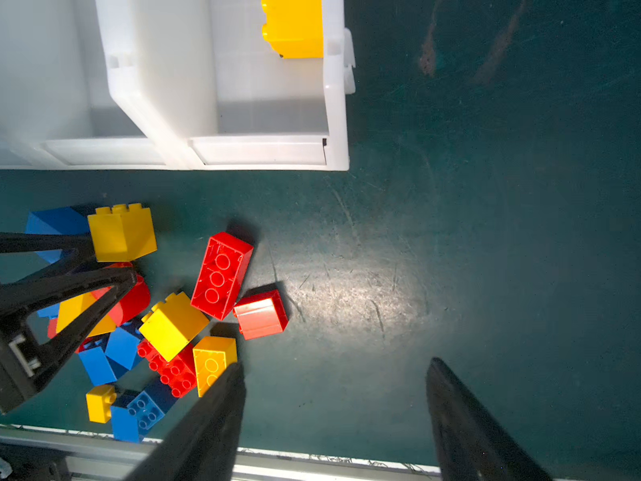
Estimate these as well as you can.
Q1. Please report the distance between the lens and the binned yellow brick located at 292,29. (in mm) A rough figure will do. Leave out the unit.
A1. 164

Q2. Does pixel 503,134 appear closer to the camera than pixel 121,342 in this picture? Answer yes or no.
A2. yes

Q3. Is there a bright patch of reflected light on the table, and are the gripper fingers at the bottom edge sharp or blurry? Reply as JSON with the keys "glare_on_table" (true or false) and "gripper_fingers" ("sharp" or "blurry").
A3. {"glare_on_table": true, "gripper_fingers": "blurry"}

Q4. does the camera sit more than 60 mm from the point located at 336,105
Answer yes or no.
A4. yes

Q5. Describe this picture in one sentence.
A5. Seen from above, red, yellow and blue toy bricks lie in a pile on a dark green surface near a white divided container, with a black gripper reaching in from the left and two dark fingers at the bottom edge.

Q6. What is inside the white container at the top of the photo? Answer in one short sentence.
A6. A yellow toy brick is inside the white container.

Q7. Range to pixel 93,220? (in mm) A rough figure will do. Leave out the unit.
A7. 230

